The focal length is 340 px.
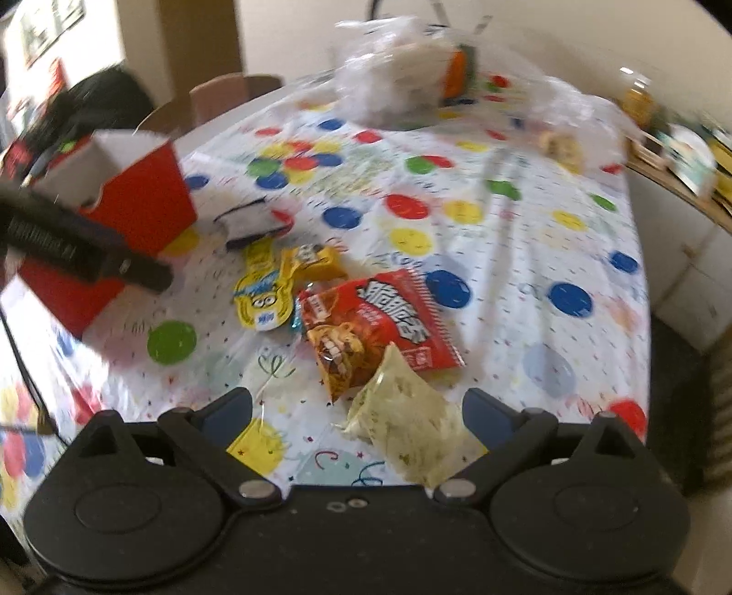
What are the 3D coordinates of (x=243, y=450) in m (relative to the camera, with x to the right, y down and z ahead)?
(-0.078, 0.093, 0.207)

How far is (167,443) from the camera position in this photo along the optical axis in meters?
0.073

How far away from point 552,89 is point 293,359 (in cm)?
53.1

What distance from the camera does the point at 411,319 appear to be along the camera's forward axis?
239 millimetres

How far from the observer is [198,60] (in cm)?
167.6

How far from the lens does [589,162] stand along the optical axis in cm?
41.5

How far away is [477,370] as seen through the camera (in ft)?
0.792

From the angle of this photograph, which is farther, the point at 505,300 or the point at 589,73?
the point at 589,73

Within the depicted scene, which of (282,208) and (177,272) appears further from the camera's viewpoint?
(282,208)

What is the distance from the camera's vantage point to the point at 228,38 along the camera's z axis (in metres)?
1.769

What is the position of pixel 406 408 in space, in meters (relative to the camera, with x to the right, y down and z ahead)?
(0.026, 0.054, 0.183)

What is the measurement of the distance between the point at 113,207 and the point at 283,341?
21.7 cm

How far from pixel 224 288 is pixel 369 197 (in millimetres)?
191

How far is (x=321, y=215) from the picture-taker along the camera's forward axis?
1.169ft

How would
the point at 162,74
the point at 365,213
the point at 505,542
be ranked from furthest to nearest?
the point at 162,74 > the point at 365,213 > the point at 505,542

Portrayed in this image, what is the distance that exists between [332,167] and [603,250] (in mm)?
363

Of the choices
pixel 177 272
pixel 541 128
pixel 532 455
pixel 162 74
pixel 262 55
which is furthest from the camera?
pixel 162 74

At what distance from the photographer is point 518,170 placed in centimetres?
43.0

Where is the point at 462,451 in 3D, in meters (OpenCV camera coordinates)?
(0.067, 0.092, 0.204)

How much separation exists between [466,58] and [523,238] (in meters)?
0.460

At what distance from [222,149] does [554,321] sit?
526mm

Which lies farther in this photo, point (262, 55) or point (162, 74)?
point (162, 74)

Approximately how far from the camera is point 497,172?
420 mm
